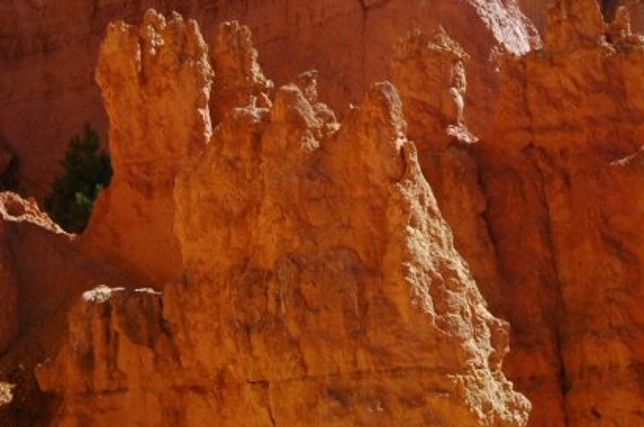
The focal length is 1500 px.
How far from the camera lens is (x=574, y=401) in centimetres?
1251

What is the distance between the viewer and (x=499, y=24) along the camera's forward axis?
2520cm

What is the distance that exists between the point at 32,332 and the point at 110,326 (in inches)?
118

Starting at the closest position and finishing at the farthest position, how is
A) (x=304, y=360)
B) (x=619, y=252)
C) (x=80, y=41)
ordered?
(x=304, y=360) → (x=619, y=252) → (x=80, y=41)

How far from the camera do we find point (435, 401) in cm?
948

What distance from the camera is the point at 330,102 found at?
24738mm

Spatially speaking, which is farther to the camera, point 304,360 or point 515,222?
point 515,222

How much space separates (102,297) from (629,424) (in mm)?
4596

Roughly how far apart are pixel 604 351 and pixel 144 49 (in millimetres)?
5297

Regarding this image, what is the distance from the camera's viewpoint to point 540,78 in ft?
44.6

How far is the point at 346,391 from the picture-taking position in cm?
948

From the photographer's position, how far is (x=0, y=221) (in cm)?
1403

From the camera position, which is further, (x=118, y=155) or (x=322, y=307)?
(x=118, y=155)

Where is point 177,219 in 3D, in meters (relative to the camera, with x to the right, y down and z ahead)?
(-1.00, 0.04, 10.44)

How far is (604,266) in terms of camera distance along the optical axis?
12.9m

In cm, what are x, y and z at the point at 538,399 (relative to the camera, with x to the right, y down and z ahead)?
(178, 153, 1240)

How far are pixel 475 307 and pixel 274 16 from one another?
60.2ft

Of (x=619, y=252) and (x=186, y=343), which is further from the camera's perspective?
(x=619, y=252)

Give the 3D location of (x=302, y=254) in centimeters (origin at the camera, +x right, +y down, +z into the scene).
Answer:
(-13, 27, 993)

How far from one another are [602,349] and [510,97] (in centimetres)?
257

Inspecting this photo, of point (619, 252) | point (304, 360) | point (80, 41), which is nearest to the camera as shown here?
point (304, 360)

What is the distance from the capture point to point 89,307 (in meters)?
10.5

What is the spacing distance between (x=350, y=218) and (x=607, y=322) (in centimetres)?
341
